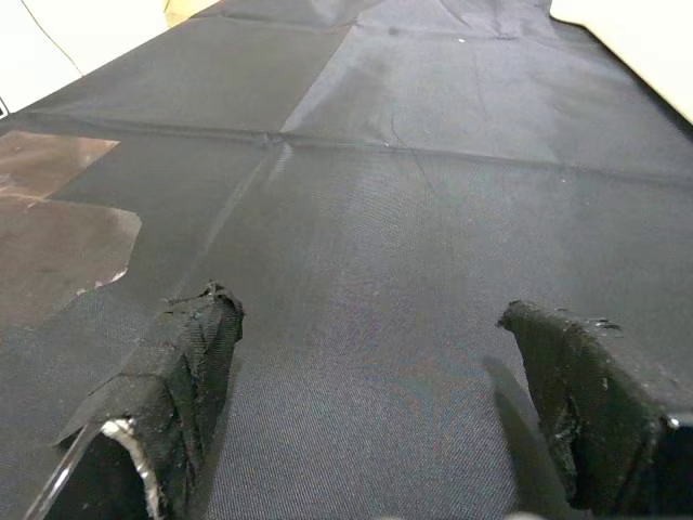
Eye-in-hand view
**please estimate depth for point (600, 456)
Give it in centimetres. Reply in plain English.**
Looks like 6.9 cm.

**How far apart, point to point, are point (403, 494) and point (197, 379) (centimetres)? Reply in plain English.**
5.4 cm or so.

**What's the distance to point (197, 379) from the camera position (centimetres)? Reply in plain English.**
It's 7.6 cm away.

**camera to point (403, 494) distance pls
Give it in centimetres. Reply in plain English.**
The camera is 9.8 cm from point (403, 494).

